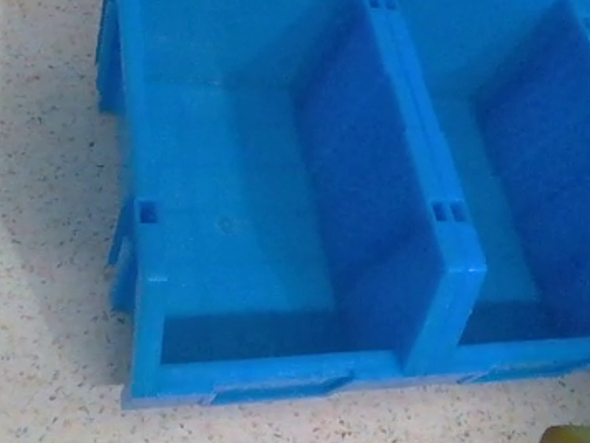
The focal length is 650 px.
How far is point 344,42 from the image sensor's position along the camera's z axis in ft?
1.275

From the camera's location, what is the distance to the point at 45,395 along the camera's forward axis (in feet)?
1.051

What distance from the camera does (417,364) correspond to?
331mm

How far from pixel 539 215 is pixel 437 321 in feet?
0.590

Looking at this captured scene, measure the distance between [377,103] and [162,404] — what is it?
0.654 ft

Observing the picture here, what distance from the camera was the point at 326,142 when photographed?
1.351ft

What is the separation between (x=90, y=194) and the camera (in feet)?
1.247

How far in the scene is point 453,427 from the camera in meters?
0.399

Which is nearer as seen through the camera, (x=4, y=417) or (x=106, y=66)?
(x=4, y=417)

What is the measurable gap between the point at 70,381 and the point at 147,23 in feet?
0.684

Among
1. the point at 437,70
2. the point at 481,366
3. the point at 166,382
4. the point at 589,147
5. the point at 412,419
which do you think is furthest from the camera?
the point at 437,70

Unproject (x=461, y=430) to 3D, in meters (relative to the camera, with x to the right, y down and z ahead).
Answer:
(0.098, 0.125, 0.401)

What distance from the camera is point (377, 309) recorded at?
355 mm

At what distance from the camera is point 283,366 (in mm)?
315

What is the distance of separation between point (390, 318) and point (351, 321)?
1.85 inches

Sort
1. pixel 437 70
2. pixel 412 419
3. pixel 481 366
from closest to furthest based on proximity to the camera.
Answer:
1. pixel 481 366
2. pixel 412 419
3. pixel 437 70

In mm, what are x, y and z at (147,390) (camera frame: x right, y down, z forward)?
(-67, 77, 287)

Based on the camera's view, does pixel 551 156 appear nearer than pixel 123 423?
No

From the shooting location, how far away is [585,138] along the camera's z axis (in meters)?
0.424

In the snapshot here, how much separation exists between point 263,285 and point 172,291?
0.186 ft

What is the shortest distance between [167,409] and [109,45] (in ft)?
0.668

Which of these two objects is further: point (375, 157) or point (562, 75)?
point (562, 75)

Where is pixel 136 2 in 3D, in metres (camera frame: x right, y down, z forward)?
(-0.080, -0.110, 0.316)
